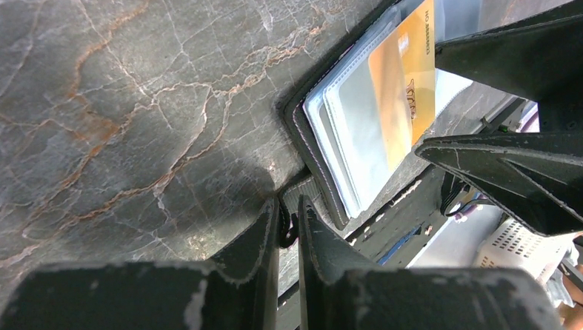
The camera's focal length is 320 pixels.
Prompt: So how far away from us is the point at x=87, y=0 in this picture? Reply in plain English.
Response: Approximately 76 millimetres.

Prompt: The point at x=489, y=225 and the point at x=42, y=201: which of them is farther from the lens? Reply in plain English.
Response: The point at x=489, y=225 sits farther back.

Prompt: Out of the point at x=208, y=180 and the point at x=481, y=111, which one is the farther away? Reply in plain English.
Response: The point at x=481, y=111 sits farther back.

Prompt: Estimate the distance from the camera to the point at x=19, y=32. Reply in plain English.
Response: Roughly 70 millimetres from the viewpoint.

Prompt: Find the distance between the point at x=271, y=79 and the camera. Reply in plain English.
Response: About 123 millimetres.

Prompt: I want to know how far the point at x=481, y=111 is from the point at x=42, y=201. Reply in plain English.
Response: Approximately 360 millimetres.

